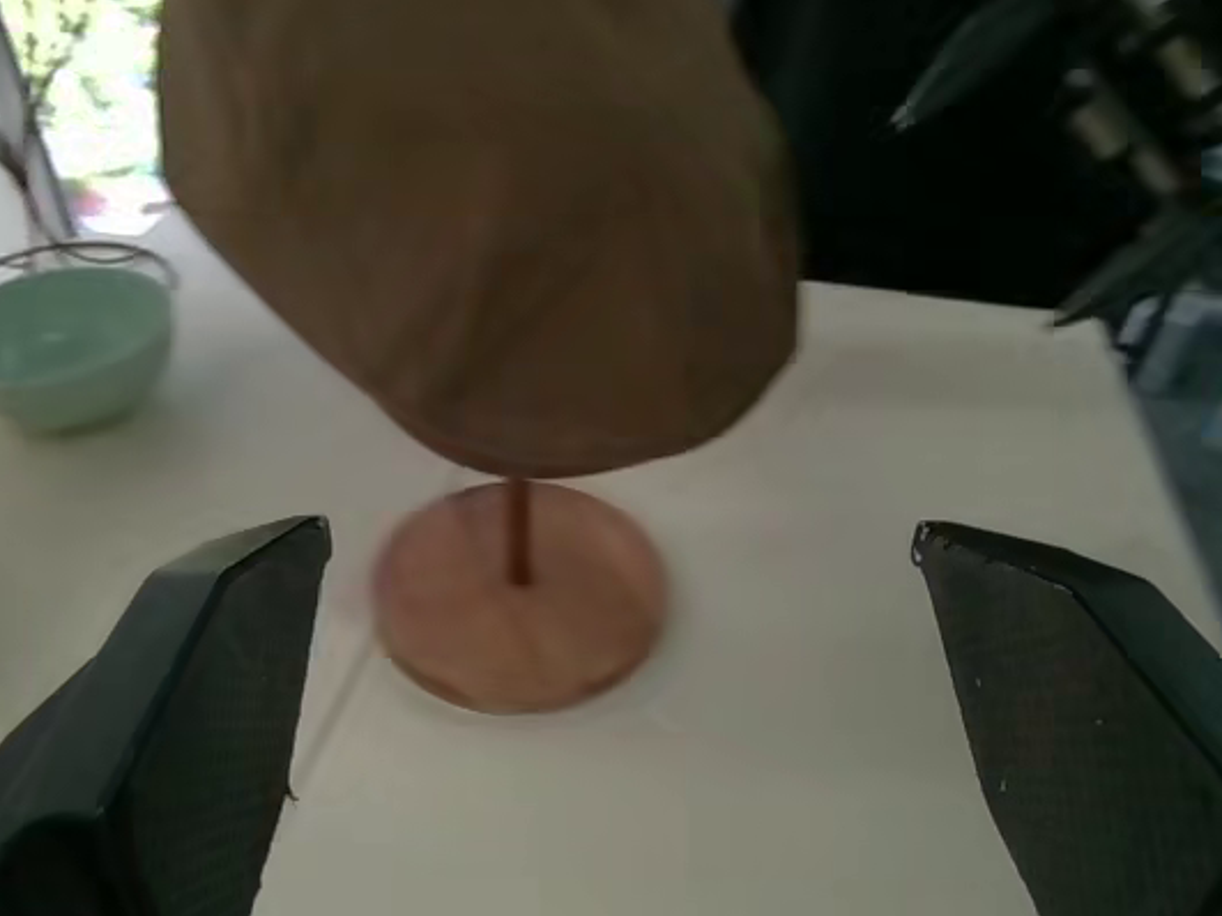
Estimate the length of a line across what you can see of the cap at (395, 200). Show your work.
Physical span ≈ 18.9 cm
Edge pixels: (176, 200), (790, 200)
Span in the image = 790 − 176 = 614 px
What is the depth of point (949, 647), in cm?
9.5
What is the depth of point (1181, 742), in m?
0.063
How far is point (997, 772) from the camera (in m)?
0.086
